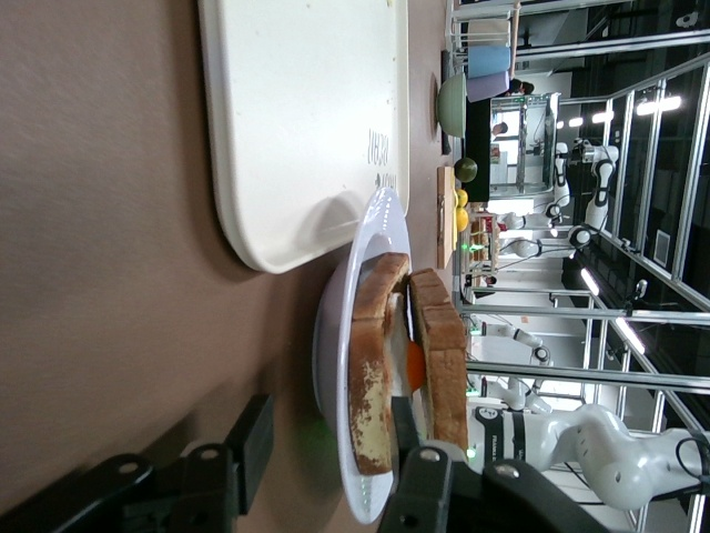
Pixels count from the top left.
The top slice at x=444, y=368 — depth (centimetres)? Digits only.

20.9

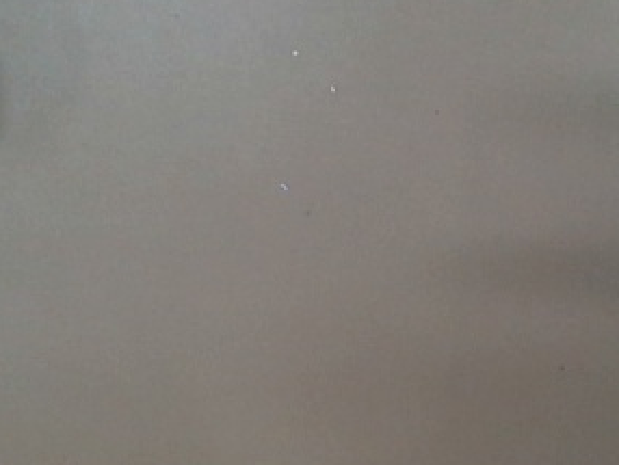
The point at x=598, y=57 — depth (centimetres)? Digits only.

51.7

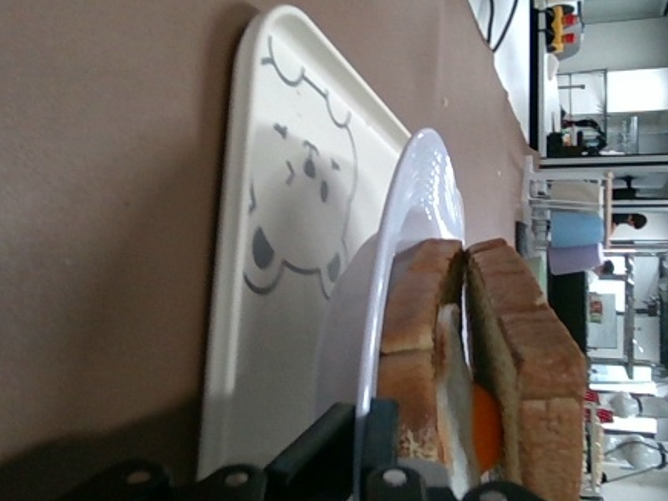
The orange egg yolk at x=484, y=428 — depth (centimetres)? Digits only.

19.8

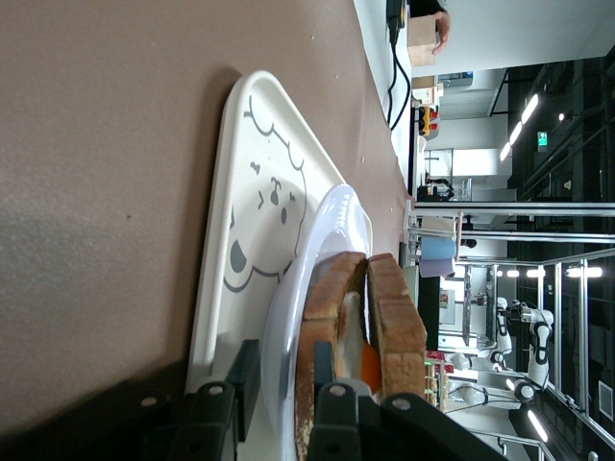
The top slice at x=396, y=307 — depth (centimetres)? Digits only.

20.5

